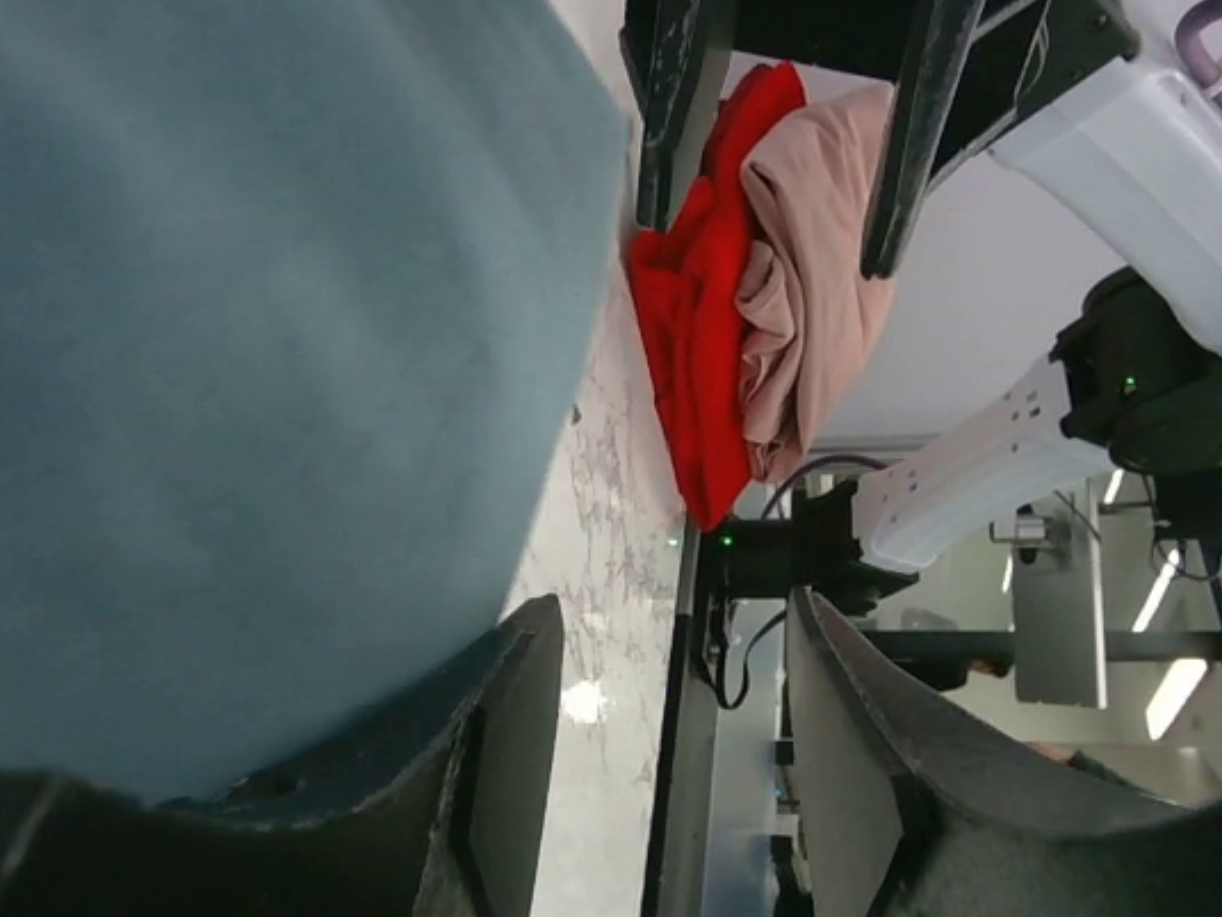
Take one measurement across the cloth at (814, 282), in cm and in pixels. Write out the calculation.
Actual span ≈ 21.3 cm
Endpoints: (812, 106), (816, 432)
Span in pixels = √((816 − 812)² + (432 − 106)²) = 326 px
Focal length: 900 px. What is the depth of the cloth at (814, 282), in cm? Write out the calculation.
Depth = focal length × actual span ÷ span in pixels = 900 × 21.3 ÷ 326 = 58.8 cm
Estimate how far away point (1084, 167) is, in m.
0.307
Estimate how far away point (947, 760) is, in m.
0.078
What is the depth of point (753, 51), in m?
0.185
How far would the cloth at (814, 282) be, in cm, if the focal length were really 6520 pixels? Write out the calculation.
Depth = focal length × actual span ÷ span in pixels = 6520 × 21.3 ÷ 326 = 426.0 cm
